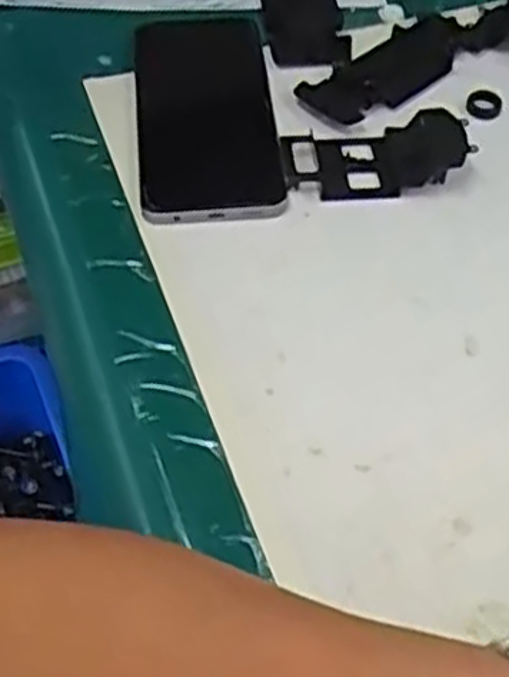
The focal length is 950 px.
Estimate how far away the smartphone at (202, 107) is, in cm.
52.6
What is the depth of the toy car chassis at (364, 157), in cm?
50.1
